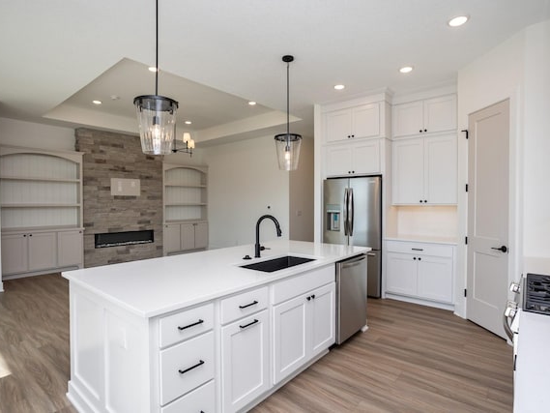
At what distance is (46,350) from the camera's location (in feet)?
9.25

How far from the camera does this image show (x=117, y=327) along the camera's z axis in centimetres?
162

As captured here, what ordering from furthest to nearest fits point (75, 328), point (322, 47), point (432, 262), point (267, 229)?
point (267, 229) → point (432, 262) → point (322, 47) → point (75, 328)

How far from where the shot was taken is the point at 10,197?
17.9ft

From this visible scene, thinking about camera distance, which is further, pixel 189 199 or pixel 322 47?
pixel 189 199

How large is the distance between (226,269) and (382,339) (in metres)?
1.81

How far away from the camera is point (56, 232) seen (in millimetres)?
5606

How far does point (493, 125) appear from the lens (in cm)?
308

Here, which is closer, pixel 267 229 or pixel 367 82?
pixel 367 82

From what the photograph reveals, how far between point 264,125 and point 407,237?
133 inches

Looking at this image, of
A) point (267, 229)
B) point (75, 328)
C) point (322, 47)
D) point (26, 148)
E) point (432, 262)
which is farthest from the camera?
point (267, 229)

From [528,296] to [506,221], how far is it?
1868 mm

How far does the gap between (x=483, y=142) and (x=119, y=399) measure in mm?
3804

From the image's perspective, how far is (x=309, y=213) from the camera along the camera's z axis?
7.14 meters

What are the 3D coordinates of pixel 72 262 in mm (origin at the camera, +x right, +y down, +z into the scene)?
(-3770, 1044, 5798)

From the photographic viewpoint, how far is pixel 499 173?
302 centimetres

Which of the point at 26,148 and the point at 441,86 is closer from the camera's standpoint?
the point at 441,86

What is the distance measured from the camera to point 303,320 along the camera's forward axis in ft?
7.70

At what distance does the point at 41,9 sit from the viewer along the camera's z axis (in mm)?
2404

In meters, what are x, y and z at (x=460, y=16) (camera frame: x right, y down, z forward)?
(1.51, -1.54, 2.48)

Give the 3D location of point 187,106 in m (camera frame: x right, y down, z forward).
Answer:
(-1.57, -1.78, 5.55)

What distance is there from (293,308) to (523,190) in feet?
7.59

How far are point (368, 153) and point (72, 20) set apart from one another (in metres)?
3.53
